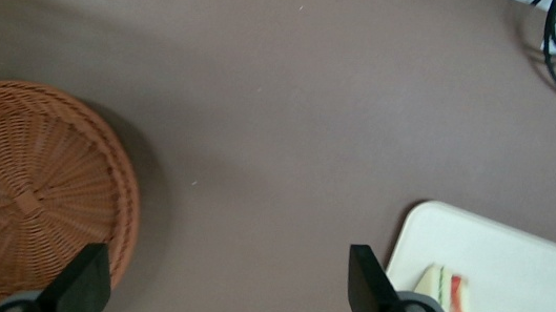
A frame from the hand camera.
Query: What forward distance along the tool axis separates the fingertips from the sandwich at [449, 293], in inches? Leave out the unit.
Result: 11.7
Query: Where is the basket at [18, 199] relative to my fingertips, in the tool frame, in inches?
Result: left 11.2; down 3.9; forward 12.7
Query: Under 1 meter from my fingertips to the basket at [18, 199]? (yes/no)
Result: yes
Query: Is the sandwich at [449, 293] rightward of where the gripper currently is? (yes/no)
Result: yes
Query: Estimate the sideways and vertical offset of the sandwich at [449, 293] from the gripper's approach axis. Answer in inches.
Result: right 9.5; down 8.3
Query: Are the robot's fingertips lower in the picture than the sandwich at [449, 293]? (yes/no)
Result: no
